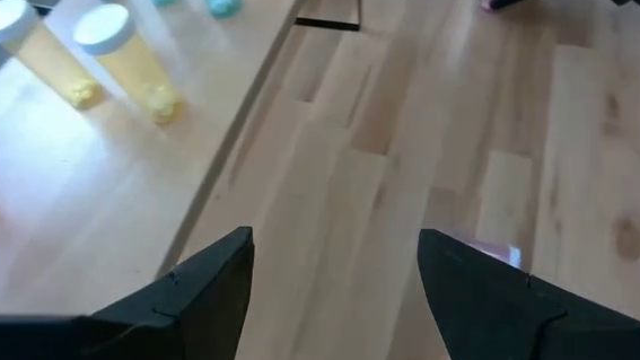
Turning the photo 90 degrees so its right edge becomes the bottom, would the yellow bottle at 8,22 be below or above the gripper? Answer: above
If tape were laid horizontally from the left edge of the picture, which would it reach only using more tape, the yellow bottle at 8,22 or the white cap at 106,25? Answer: the white cap
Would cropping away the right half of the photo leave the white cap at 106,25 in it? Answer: yes
